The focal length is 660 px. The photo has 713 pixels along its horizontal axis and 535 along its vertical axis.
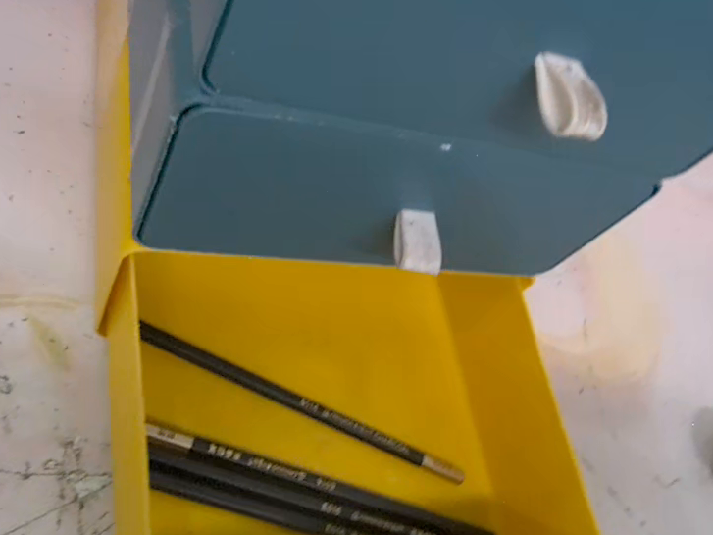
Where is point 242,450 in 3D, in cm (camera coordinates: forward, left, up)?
(27.9, 4.8, -7.1)

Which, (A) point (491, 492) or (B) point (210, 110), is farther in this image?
(A) point (491, 492)

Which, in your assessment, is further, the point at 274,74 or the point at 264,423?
the point at 264,423

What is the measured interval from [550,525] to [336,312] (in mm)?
136

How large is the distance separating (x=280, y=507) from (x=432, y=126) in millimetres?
164

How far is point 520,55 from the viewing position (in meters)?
0.176

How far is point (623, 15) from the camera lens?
171 mm

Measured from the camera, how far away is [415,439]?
0.328 meters

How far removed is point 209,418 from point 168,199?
0.115m

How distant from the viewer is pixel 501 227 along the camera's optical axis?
260 millimetres

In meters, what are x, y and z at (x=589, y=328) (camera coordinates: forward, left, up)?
(0.435, -0.152, -0.036)

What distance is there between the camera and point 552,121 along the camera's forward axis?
0.584 feet

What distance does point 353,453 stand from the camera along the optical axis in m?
0.309

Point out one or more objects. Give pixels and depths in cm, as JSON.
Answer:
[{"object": "yellow bottom drawer", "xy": [339, 329], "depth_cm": 33.4}]

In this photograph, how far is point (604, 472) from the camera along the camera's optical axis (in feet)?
1.261

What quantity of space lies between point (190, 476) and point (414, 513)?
0.105 meters

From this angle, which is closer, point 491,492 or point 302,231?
point 302,231

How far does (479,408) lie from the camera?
34.5 cm
